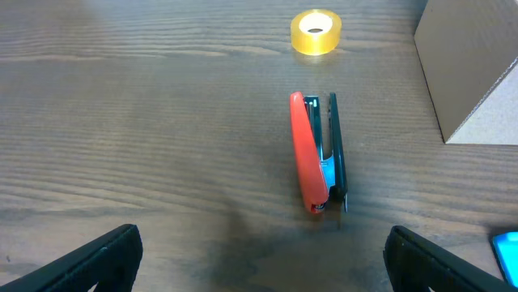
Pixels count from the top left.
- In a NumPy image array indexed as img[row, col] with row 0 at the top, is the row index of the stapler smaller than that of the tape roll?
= no
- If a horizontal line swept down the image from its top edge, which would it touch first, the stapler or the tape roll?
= the tape roll
